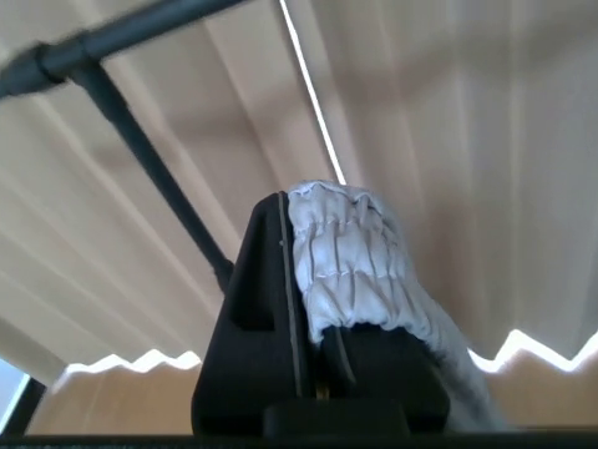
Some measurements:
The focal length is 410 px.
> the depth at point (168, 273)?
Around 38.0 in.
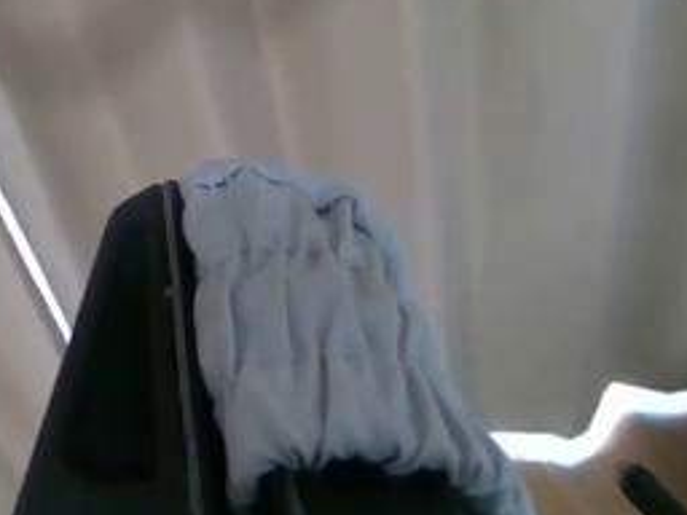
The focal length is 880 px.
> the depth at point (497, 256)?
Around 41.4 in.
